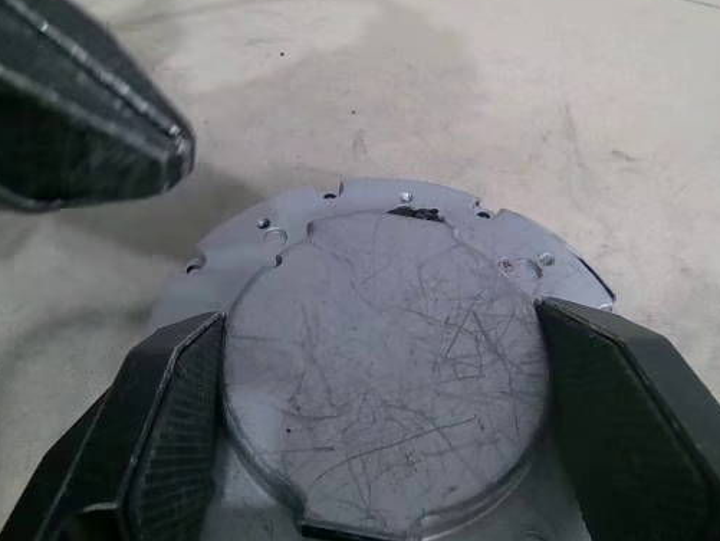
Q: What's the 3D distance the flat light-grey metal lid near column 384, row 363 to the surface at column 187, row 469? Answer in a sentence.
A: The flat light-grey metal lid near column 384, row 363 and the surface at column 187, row 469 are 1.4 inches apart.
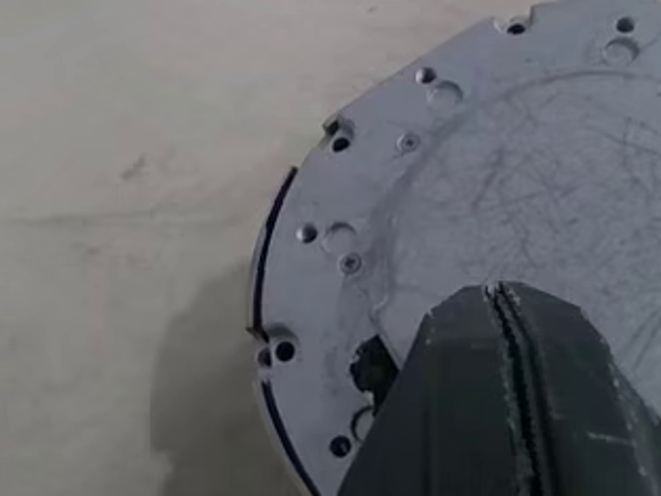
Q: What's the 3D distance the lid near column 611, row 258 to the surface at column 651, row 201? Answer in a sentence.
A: The lid near column 611, row 258 and the surface at column 651, row 201 are 0.4 inches apart.
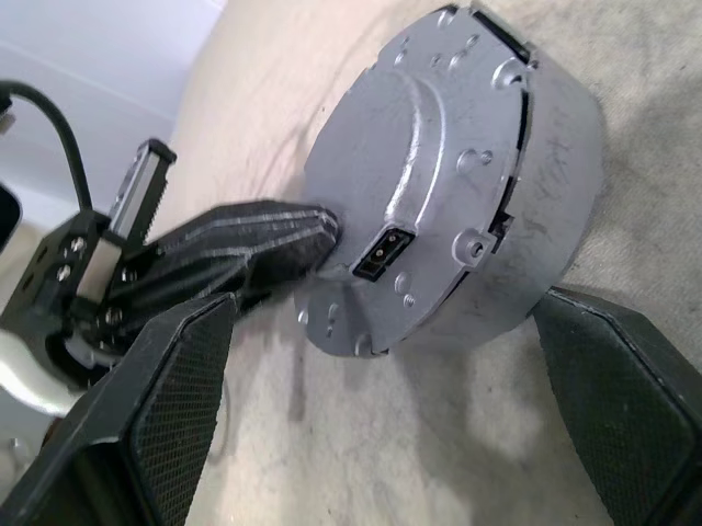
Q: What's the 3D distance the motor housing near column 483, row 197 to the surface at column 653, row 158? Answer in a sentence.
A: The motor housing near column 483, row 197 and the surface at column 653, row 158 are 1.5 inches apart.
